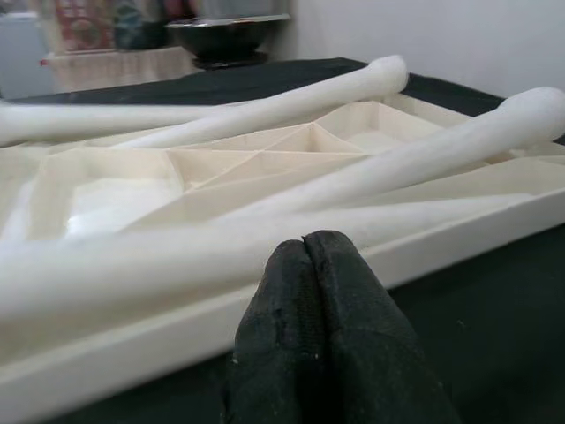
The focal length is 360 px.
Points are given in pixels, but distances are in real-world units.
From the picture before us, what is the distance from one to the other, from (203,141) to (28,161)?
6.30 inches

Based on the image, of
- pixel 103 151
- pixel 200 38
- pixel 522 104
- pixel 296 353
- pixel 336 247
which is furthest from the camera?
pixel 200 38

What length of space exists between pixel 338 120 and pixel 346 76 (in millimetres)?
54

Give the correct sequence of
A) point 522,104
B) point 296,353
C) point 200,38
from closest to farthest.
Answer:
1. point 296,353
2. point 522,104
3. point 200,38

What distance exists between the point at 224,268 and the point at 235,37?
946 millimetres

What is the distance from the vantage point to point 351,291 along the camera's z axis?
70mm

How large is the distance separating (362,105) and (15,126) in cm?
35.8

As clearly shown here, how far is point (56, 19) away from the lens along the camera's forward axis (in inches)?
42.37

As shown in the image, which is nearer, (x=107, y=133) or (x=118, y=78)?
(x=107, y=133)

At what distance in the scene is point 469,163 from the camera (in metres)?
0.234

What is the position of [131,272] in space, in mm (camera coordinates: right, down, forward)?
(-63, 25, 146)

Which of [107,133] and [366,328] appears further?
[107,133]

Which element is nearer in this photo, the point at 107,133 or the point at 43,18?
the point at 107,133

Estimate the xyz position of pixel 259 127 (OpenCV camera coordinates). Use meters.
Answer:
(-0.029, -0.089, 0.383)

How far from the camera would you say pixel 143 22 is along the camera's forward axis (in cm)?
113.7

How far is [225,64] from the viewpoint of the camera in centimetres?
101.5

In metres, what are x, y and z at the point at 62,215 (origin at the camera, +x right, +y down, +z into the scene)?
(-0.169, 0.003, 0.270)

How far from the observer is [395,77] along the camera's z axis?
421 millimetres

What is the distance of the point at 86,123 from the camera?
0.366 metres

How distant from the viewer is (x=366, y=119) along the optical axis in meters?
0.424

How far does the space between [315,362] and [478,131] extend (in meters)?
0.225

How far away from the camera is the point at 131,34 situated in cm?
113.5

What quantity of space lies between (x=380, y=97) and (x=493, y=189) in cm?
23.2
